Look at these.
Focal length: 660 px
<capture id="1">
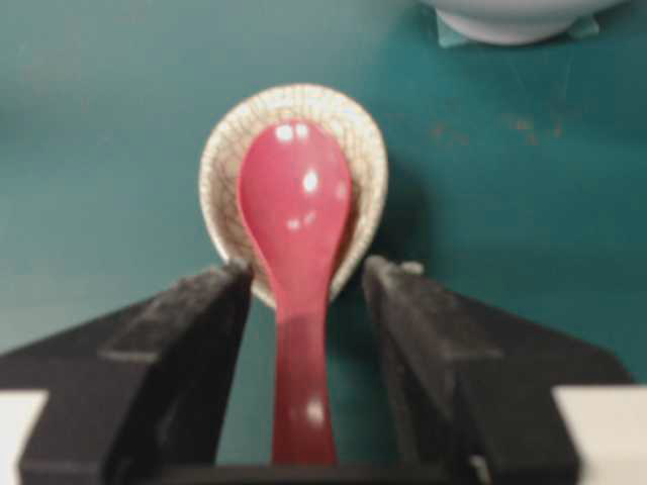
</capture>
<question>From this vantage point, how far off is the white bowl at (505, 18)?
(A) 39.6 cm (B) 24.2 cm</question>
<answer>(B)</answer>
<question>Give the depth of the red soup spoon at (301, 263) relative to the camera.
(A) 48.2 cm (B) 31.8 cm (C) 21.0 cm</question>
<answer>(C)</answer>
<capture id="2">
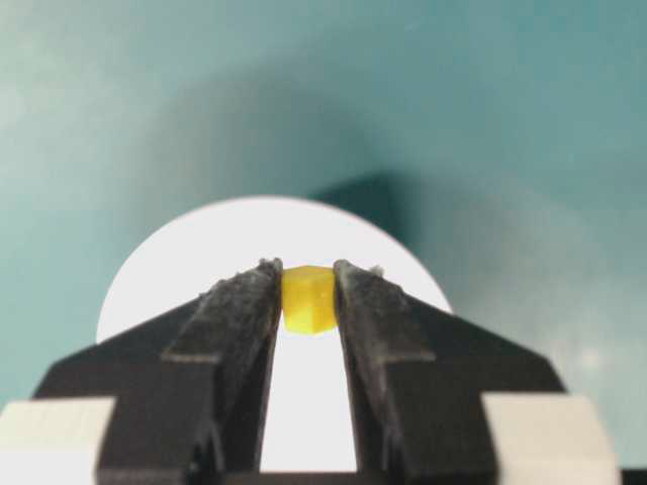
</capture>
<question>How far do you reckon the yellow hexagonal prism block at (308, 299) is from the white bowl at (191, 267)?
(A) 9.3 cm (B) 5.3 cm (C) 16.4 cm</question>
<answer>(C)</answer>
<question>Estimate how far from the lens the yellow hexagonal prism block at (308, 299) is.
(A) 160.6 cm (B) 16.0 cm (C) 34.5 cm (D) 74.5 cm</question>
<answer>(B)</answer>
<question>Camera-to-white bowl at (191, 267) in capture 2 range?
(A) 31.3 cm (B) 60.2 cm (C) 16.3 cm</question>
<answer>(A)</answer>
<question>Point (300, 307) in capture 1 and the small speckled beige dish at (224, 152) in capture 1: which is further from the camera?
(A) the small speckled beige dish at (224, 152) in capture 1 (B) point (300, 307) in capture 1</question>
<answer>(A)</answer>
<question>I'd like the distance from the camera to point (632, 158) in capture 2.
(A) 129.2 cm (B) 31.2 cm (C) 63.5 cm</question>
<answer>(B)</answer>
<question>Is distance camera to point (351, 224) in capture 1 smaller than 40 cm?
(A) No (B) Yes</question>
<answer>(B)</answer>
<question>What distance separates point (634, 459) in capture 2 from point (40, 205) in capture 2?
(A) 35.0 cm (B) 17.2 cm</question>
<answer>(A)</answer>
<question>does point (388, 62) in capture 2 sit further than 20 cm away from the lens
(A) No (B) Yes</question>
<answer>(B)</answer>
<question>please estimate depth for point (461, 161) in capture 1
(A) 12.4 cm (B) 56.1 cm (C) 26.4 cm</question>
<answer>(C)</answer>
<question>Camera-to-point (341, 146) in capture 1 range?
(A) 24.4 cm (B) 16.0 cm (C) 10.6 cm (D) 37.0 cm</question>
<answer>(A)</answer>
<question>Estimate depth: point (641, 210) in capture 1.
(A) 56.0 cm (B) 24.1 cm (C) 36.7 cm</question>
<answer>(B)</answer>
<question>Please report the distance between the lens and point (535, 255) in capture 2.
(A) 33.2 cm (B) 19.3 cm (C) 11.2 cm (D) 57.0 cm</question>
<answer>(A)</answer>
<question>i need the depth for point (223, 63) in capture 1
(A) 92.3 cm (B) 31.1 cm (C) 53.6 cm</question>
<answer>(B)</answer>
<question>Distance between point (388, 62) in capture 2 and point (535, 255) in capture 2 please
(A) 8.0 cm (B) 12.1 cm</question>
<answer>(B)</answer>
